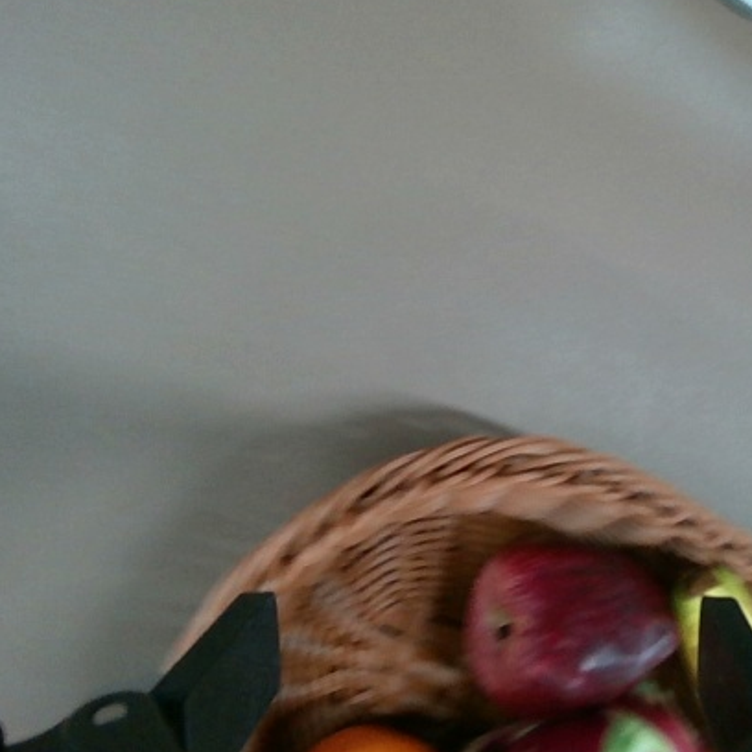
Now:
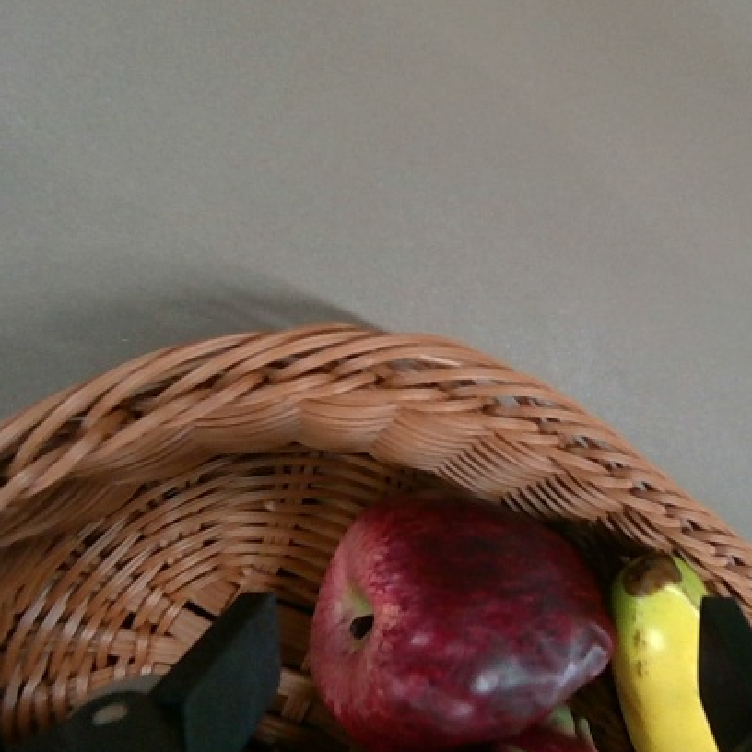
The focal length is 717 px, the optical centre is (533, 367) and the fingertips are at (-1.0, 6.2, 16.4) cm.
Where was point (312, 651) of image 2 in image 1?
[469, 651]
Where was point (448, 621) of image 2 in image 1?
[561, 625]
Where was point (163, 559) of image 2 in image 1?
[363, 597]
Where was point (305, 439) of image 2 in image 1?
[451, 510]
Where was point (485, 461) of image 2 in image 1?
[573, 512]
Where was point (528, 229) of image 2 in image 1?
[587, 332]
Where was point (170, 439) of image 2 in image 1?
[378, 524]
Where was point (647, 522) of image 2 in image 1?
[693, 546]
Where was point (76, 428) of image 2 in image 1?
[327, 523]
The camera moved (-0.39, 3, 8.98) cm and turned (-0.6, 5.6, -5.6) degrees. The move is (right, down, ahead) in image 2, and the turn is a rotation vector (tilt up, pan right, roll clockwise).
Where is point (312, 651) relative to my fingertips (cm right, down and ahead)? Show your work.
Same point in image 1: (469, 651)
Lens distortion: small
Corrected for the turn = (469, 651) rotated by (0.6, -5.6, 5.6) degrees = (370, 636)
Parallax in x = 370 - 312 = 58 px
Pixels from centre = 370 - 533 = -163 px
Depth = (focal length * move right - pixels from centre * move ahead) / parallax = (717 * (-0.39) - (-163) * 8.98) / 58 = (-279.63 - (-1463.74)) / 58 = 1184.11 / 58 = 20.4 cm
Right of the camera = (x - centre x) * depth / focal length = (312 - 533) * 20.4 / 717 = -6.3 cm
Down from the camera = (y - centre y) * depth / focal length = (651 - 367) * 20.4 / 717 = 8.1 cm
From the fingertips = (right, down, depth) - fingertips = (-6.3, 8.1, 20.4) - (-1.0, 6.2, 16.4) = (-5.3, 1.9, 4.0) cm
Between the fingers? no
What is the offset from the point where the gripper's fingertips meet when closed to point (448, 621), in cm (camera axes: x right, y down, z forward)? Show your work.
Same point in image 1: (561, 625)
Lens distortion: small
Corrected for the turn = (561, 625) rotated by (0.6, -5.6, 5.6) degrees = (466, 615)
Parallax in x = 466 - 448 = 18 px
Pixels from centre = 466 - 533 = -67 px
Depth = (focal length * move right - pixels from centre * move ahead) / parallax = (717 * (-0.39) - (-67) * 8.98) / 18 = (-279.63 - (-601.66)) / 18 = 322.03 / 18 = 17.9 cm
Right of the camera = (x - centre x) * depth / focal length = (448 - 533) * 17.9 / 717 = -2.1 cm
Down from the camera = (y - centre y) * depth / focal length = (621 - 367) * 17.9 / 717 = 6.3 cm
From the fingertips = (right, down, depth) - fingertips = (-2.1, 6.3, 17.9) - (-1.0, 6.2, 16.4) = (-1.1, 0.1, 1.5) cm
Between the fingers? maybe
